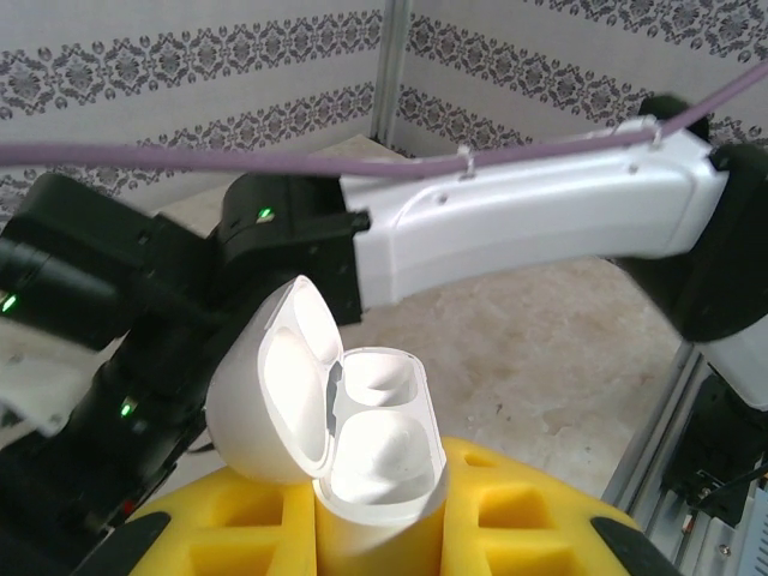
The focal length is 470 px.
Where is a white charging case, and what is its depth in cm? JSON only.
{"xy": [300, 411], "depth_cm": 7.3}
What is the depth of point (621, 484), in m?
0.480
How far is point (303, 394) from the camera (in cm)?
7.7
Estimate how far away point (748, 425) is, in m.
0.468
